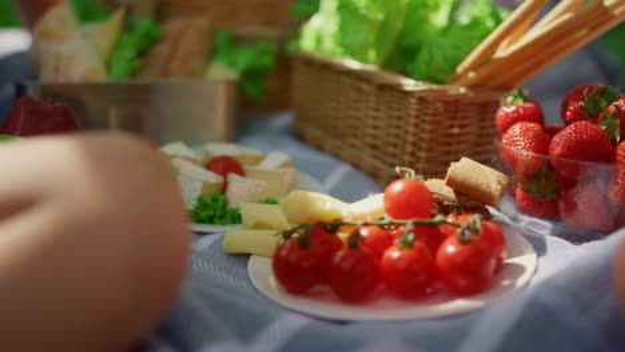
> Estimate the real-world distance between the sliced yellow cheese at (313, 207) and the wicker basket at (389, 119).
25.4 centimetres
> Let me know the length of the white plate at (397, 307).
18.5 centimetres
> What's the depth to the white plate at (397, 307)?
60.6 centimetres
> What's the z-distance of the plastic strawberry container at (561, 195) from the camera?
70.6 centimetres
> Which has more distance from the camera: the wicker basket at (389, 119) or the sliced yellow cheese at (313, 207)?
The wicker basket
